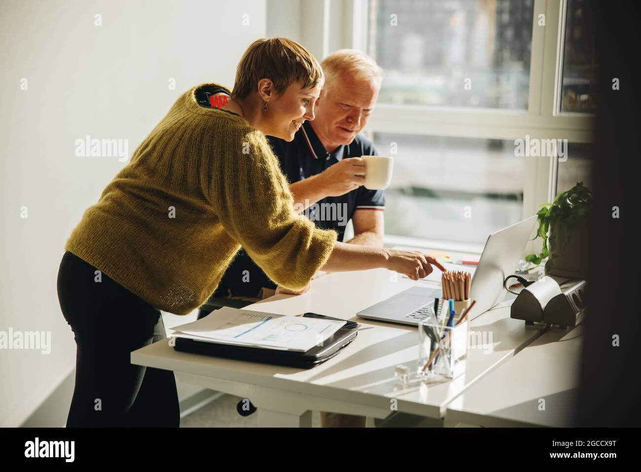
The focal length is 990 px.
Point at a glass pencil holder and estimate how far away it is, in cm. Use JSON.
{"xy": [442, 347], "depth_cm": 174.9}
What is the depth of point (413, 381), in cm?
173.3
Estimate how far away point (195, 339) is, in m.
1.813
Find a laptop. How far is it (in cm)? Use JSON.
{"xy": [480, 288], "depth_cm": 203.2}
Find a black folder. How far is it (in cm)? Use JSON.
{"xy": [271, 353], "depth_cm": 176.7}
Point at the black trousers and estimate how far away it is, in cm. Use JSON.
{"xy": [110, 352], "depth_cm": 194.7}
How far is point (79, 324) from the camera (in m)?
1.943
